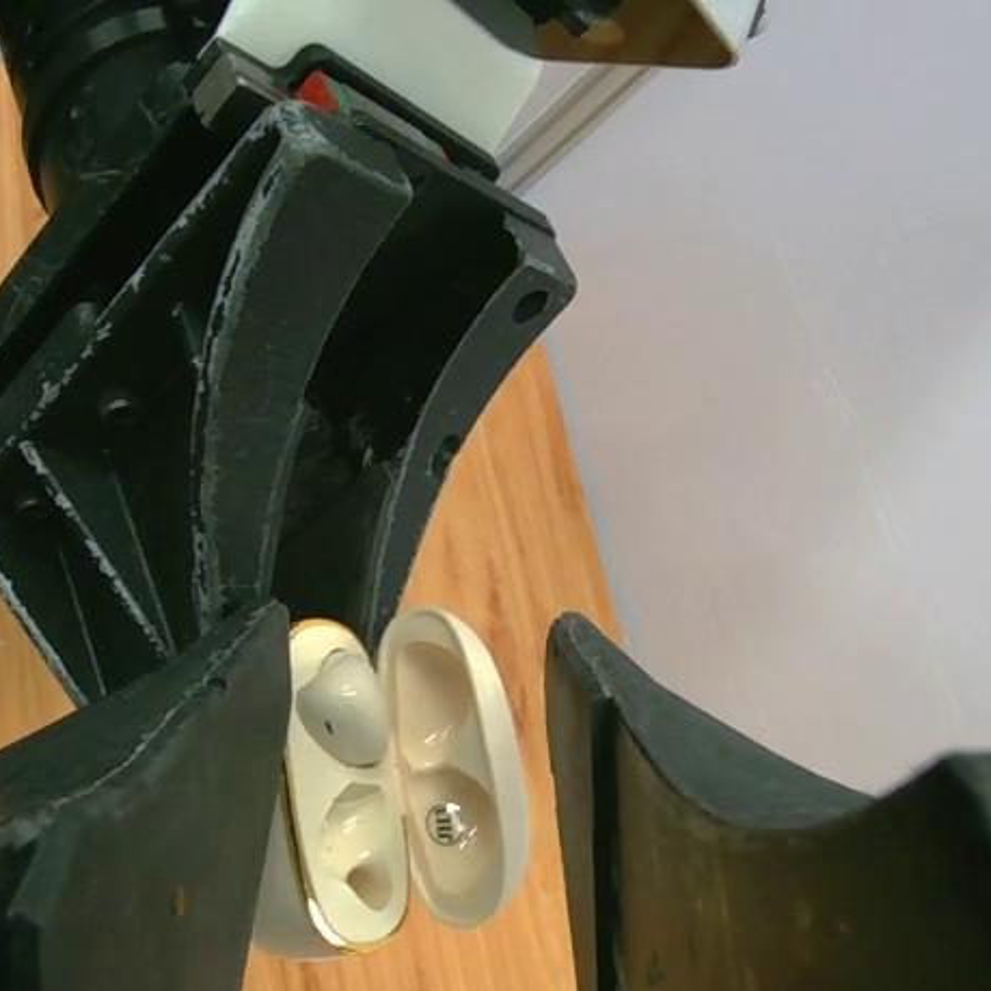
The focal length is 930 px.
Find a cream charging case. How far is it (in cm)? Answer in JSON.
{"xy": [394, 825], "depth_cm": 15.2}
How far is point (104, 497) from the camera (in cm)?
16.0
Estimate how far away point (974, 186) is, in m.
0.590
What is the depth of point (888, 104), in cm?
63.5
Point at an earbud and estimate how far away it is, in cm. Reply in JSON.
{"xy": [342, 702], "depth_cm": 14.9}
